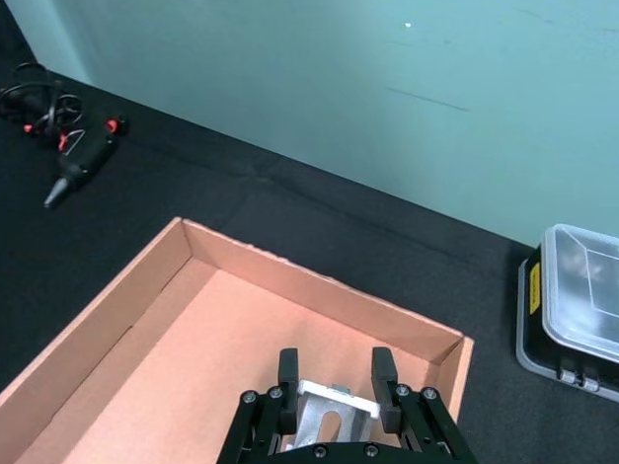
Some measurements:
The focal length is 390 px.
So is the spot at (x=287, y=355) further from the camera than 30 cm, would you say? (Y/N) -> N
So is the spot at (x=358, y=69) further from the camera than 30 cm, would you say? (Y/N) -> Y
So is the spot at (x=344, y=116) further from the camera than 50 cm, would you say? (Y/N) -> Y
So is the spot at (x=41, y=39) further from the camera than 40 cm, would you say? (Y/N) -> Y
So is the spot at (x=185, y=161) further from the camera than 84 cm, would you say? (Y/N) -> N
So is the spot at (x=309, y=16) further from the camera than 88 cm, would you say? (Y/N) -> N
